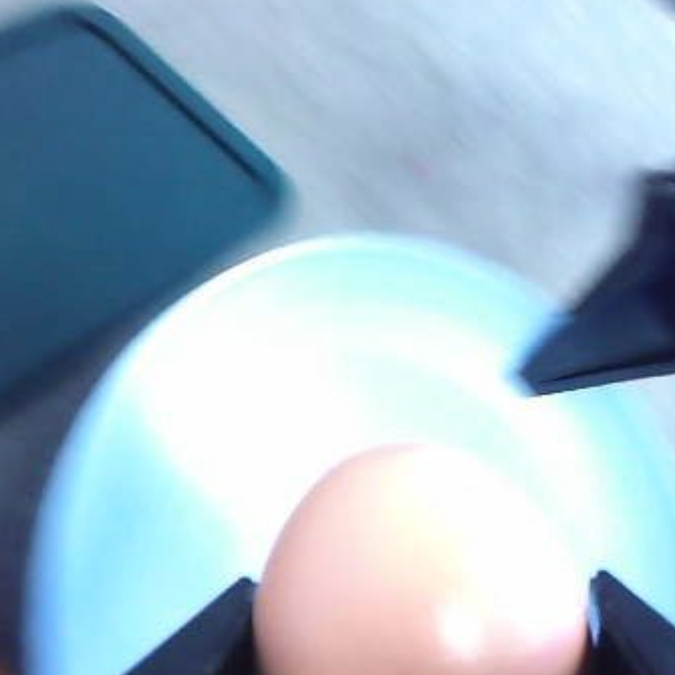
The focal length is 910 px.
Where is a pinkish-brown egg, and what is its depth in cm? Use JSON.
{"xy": [420, 619], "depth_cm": 9.9}
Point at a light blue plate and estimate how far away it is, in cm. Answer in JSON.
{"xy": [335, 347], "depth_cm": 29.0}
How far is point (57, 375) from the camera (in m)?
0.366
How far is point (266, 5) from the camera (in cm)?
52.8
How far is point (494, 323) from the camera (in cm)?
30.9
